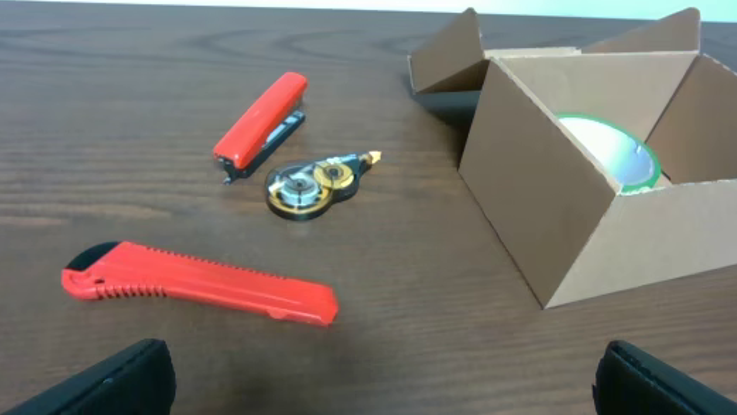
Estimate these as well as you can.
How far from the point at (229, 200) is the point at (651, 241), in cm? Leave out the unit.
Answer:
26.6
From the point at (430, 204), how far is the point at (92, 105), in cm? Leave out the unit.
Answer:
29.0
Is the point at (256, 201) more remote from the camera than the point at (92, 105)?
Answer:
No.
